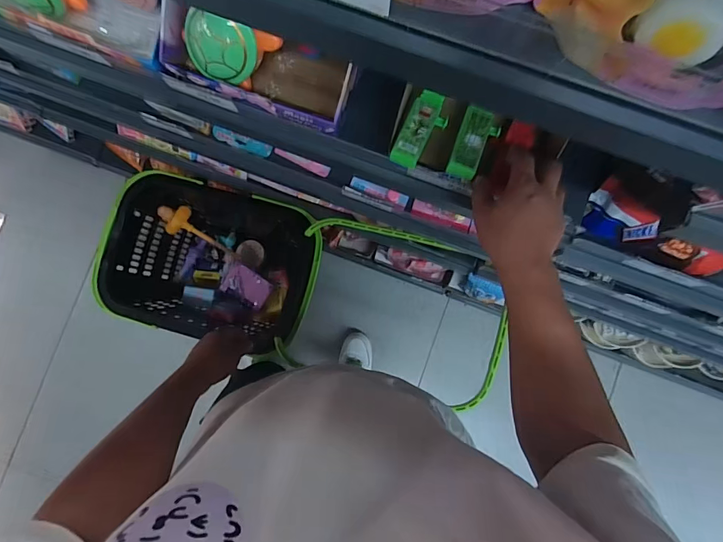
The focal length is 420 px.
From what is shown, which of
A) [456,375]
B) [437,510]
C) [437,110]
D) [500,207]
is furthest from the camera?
[456,375]

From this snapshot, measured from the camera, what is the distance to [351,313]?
4.595ft

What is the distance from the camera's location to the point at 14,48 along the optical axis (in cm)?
73.4

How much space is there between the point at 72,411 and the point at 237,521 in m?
1.416

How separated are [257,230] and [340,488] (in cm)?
111.3

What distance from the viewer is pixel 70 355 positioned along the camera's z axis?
1.331 m

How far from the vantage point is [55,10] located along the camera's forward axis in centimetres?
51.4

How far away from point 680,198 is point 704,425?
1279 mm

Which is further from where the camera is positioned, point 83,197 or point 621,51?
point 83,197

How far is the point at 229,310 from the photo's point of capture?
3.763 feet

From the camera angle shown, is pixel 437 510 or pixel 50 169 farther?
pixel 50 169

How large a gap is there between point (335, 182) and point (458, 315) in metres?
0.718

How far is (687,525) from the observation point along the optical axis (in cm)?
134.2

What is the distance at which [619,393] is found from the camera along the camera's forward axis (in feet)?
4.381

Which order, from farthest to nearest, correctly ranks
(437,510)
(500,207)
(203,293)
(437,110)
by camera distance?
1. (203,293)
2. (437,110)
3. (500,207)
4. (437,510)

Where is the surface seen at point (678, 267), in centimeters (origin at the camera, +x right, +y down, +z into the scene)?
(40.9, -0.4, 55.5)

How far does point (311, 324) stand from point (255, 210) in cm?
41.5

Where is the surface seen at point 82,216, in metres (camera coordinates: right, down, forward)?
(-0.921, -0.180, 1.336)

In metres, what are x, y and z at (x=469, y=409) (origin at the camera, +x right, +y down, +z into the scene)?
(0.220, 0.284, 0.856)

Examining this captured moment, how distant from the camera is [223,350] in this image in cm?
58.9

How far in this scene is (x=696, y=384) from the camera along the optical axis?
48.23 inches

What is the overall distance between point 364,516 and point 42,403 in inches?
59.80
